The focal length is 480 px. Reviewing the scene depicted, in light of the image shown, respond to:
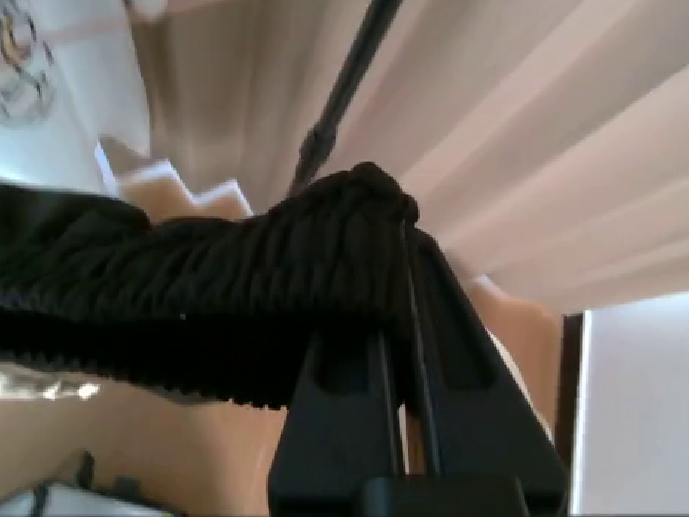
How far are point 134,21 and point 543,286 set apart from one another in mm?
1165

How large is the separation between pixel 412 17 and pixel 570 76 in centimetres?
22.3

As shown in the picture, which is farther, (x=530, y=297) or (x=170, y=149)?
(x=530, y=297)

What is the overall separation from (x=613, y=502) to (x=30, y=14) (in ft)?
4.80

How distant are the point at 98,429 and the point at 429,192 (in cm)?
92.2

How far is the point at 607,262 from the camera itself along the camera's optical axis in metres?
1.11

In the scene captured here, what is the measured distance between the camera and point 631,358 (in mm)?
1224

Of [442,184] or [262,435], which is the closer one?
[442,184]

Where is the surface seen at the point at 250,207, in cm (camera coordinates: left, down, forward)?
(25.7, -13.9, 134.8)

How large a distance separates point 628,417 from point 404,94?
0.99m

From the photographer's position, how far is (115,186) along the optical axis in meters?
1.26

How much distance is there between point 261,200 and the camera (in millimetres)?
1251

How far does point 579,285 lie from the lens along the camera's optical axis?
4.192 ft

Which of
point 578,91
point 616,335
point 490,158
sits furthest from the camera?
point 616,335

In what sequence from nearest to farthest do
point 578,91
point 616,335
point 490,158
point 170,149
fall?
point 578,91, point 490,158, point 170,149, point 616,335

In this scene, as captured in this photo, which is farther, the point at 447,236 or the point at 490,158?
the point at 447,236

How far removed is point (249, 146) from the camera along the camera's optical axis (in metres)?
1.08

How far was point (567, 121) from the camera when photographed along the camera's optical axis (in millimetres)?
679

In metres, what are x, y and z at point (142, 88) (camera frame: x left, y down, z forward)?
(0.334, -0.281, 0.803)

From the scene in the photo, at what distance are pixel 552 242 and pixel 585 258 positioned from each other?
0.372 feet

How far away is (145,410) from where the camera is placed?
1.15 meters

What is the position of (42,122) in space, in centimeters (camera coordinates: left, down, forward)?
(40.3, -18.1, 64.7)

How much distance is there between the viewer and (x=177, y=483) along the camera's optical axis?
3.693 ft
